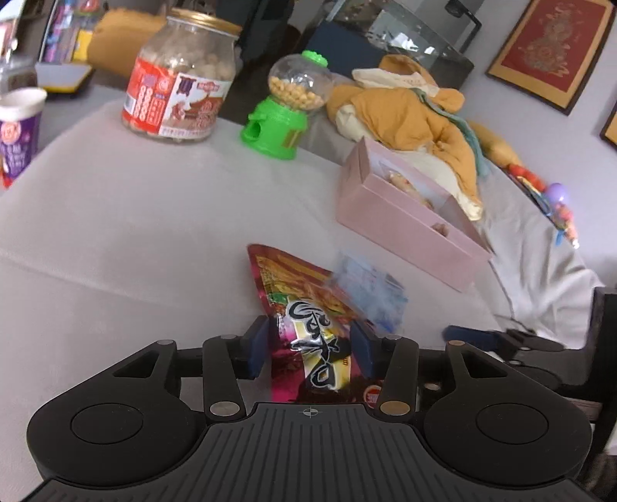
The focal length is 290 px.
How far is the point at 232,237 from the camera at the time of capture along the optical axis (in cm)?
21.5

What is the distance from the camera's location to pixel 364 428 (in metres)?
0.05

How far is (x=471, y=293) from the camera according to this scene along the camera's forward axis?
37.6 cm

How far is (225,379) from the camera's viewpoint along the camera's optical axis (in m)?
0.07

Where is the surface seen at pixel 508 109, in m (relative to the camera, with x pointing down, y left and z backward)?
(-0.822, -1.117, -1.184)

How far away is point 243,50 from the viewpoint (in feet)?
3.50

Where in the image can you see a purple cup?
[17, 131]

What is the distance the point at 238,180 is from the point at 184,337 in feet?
0.60

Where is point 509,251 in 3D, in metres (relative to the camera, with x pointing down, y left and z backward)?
(-0.014, -0.745, -0.893)

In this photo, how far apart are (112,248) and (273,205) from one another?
161 millimetres

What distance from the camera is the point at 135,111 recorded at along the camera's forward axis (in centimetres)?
23.4

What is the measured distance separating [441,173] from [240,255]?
33.49 inches

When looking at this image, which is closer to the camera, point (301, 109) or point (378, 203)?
point (378, 203)

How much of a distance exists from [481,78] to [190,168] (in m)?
1.96

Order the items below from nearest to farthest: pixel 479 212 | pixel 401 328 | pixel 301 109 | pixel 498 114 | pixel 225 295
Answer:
pixel 225 295 < pixel 401 328 < pixel 301 109 < pixel 479 212 < pixel 498 114

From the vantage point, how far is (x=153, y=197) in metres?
0.20

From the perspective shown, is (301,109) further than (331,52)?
No

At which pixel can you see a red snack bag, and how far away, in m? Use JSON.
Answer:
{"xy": [309, 309], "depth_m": 0.150}

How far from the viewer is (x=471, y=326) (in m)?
0.30

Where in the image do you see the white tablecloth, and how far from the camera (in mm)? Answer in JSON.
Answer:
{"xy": [135, 216], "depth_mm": 177}
